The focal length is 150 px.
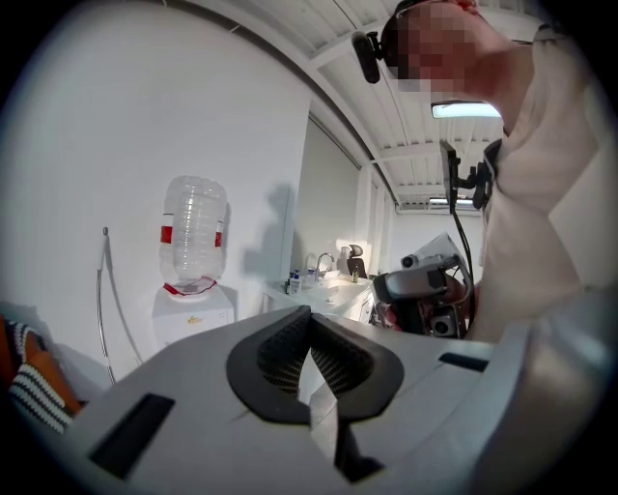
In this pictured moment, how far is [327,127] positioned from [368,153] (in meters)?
0.990

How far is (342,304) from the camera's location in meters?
0.836

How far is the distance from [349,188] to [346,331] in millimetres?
2335

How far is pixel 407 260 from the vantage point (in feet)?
0.698

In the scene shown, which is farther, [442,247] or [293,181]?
[293,181]

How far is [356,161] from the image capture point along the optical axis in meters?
2.265

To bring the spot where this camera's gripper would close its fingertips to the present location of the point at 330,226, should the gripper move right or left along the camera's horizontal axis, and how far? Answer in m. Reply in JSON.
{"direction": "right", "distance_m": 0.257}

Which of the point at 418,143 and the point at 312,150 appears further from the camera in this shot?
the point at 418,143

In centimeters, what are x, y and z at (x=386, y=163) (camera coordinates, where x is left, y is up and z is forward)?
(-153.3, 161.6, 249.8)

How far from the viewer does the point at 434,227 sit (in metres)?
3.538

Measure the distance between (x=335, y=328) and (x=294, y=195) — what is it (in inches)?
43.88

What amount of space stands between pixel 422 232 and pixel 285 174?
176.28 inches

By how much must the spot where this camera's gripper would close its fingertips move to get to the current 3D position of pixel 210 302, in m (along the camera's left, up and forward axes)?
(0.397, -0.173, 0.381)

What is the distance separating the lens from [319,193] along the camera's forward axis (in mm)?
1581

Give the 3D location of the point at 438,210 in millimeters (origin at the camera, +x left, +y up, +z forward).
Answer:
(-3832, 1030, 3449)

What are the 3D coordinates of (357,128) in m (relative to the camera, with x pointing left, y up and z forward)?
(-0.638, 1.554, 1.587)

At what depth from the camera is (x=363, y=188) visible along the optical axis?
2389 millimetres

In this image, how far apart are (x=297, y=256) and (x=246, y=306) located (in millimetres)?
686

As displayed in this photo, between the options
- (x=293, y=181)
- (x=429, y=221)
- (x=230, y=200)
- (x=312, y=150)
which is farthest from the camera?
(x=429, y=221)

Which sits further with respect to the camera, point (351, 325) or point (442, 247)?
point (442, 247)

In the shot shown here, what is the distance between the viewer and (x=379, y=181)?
2.868 meters

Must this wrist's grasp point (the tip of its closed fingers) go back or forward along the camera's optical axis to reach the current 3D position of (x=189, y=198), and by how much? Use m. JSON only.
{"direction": "forward", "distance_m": 0.299}

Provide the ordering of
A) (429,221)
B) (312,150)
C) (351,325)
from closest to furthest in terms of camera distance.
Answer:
(351,325) < (312,150) < (429,221)

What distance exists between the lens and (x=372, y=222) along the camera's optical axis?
296.4 centimetres

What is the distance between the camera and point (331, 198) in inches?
70.37

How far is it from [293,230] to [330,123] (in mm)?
1470

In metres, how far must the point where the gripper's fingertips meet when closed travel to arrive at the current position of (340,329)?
0.031
